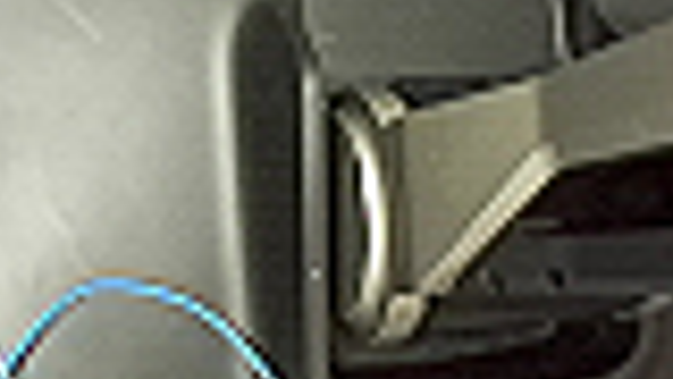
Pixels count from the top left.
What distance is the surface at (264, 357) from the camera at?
38.2 centimeters from the camera.
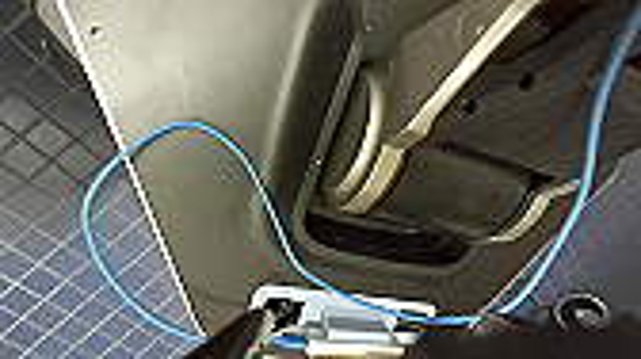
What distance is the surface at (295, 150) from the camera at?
29.3 centimeters from the camera.
